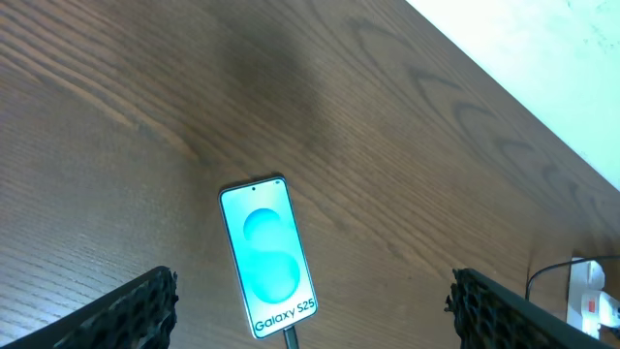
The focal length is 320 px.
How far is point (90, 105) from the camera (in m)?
0.266
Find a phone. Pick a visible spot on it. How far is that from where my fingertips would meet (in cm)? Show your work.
Where the fingertips would meet: pixel (309, 286), depth: about 9.5 cm
Phone: pixel (255, 203), depth: about 31.0 cm
Ahead = object depth - fingertip depth = 31.0 - 9.5 = 21.5 cm
Right of the fingertips: about -5.6 cm
Down from the fingertips: about -0.6 cm
Total distance = sqrt(ahead^2 + right^2 + down^2) = sqrt(21.5^2 + (-5.6)^2 + (-0.6)^2) = 22.2 cm
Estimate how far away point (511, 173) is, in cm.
52.0
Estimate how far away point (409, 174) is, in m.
0.417
